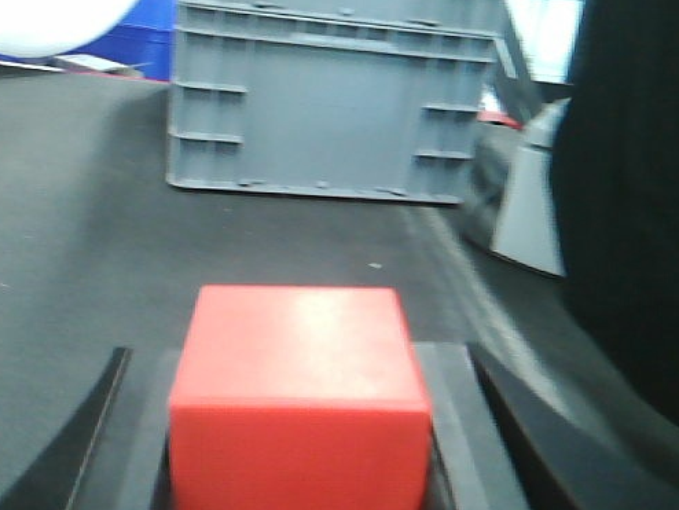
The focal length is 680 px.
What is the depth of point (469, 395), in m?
0.097
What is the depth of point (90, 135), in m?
1.030
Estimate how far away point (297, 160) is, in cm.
88.0
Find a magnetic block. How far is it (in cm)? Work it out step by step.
Pixel: (300, 413)
Edges: (169, 421), (430, 421)
Span in pixels = 430 - 169 = 261 px
Physical span ≈ 3.4 cm
Distance = focal length * physical span / span in pixels = 680 * 3.4 / 261 = 8.9 cm
